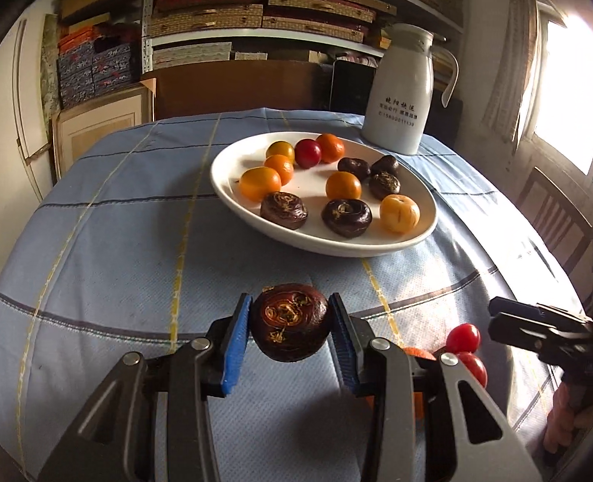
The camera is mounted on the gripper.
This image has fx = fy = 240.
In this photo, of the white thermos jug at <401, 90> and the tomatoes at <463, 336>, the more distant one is the white thermos jug.
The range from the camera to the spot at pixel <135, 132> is 40.8 cm.
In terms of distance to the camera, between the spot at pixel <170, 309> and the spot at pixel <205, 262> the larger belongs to the spot at pixel <205, 262>.
